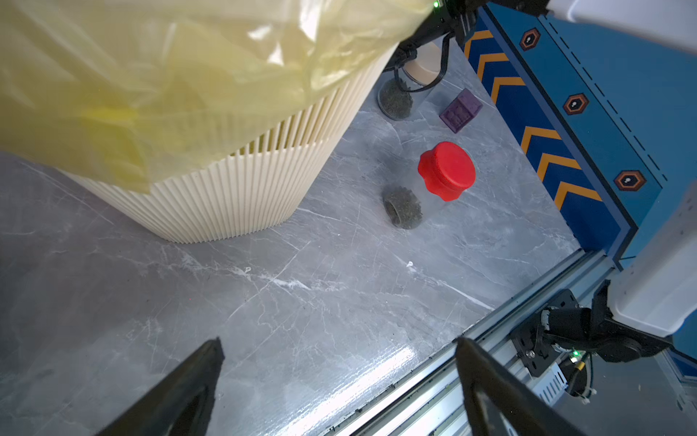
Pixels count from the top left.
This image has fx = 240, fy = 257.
Is the beige lid at (422, 68) over to the left of my hand? Answer: No
To reach the beige lid at (422, 68), which way would the cream slatted bin at (238, 197) need to slide across the image, right or left? Answer: Right
in the photo, does the beige lid at (422, 68) have to go down or up to get to the cream slatted bin at (238, 197)? Answer: Down
Does the yellow bag at (141, 88) have to be shifted right or left in the frame to come in line with the gripper? Answer: Right
Is the yellow bag at (141, 88) positioned nearer to the camera than the cream slatted bin at (238, 197), or farther away from it? Answer with closer or farther. Answer: Closer
The yellow bag at (141, 88) is the goal: which vertical direction on screen gets the cream slatted bin at (238, 197) there? Answer: Up
The beige lid at (422, 68) stays put; to reach it, must the cream slatted bin at (238, 197) move farther from the camera or closer to it? Answer: Farther
